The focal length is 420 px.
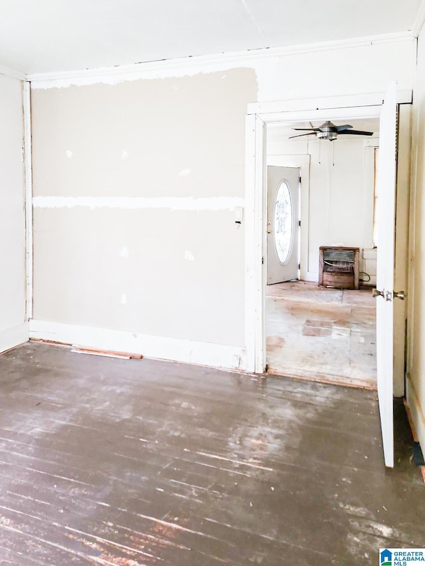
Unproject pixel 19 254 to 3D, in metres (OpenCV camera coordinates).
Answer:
(-1.87, -0.28, 4.11)

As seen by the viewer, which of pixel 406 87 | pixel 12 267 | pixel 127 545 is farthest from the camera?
pixel 12 267

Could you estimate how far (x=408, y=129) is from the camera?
2.87 metres

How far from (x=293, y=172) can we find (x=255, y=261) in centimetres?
477

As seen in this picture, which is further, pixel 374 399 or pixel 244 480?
pixel 374 399

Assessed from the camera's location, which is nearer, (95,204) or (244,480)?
(244,480)

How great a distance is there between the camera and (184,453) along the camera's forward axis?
2.33 m

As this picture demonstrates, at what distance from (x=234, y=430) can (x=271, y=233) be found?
5.10 metres

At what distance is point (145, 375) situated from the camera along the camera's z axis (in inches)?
135

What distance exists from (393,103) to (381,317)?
117 cm

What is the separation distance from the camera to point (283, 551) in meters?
1.66

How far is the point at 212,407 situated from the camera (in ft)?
9.49

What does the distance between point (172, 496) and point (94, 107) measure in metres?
3.26

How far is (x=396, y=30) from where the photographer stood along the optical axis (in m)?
2.78

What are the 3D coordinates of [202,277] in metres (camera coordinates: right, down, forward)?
(-0.08, -0.04, 3.57)

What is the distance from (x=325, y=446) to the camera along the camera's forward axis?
2.42m

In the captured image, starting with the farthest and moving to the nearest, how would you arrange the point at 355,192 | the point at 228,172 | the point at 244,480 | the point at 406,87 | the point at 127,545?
the point at 355,192, the point at 228,172, the point at 406,87, the point at 244,480, the point at 127,545

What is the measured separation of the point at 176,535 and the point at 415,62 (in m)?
3.11

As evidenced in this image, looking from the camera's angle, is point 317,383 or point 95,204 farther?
point 95,204

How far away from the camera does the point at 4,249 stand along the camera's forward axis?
155 inches

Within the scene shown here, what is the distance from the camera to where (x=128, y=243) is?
382cm

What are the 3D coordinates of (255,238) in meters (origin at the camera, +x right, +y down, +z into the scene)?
(0.34, -0.35, 3.35)

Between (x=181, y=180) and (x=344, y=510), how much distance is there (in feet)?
8.66
